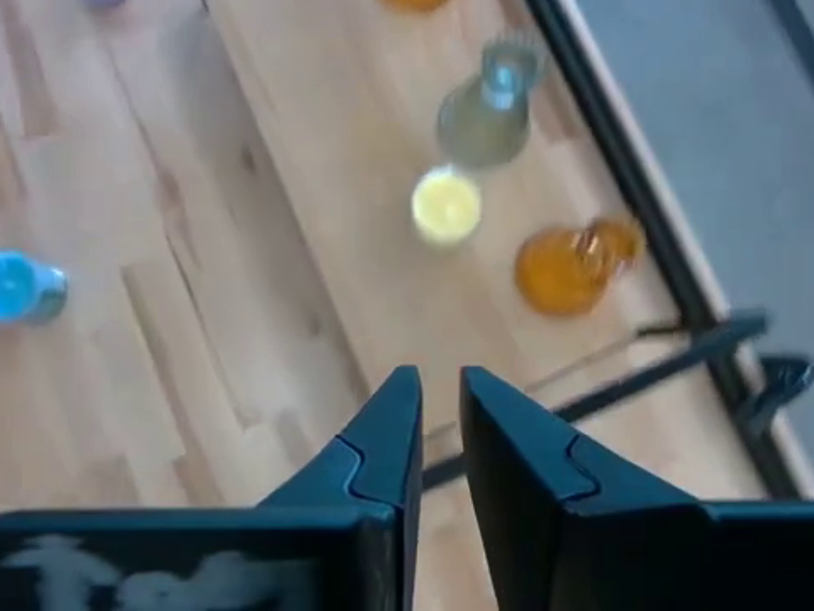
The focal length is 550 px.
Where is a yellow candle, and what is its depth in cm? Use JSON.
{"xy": [445, 194], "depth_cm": 37.3}
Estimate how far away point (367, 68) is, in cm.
42.1
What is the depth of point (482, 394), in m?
0.091
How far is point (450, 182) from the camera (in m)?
0.374
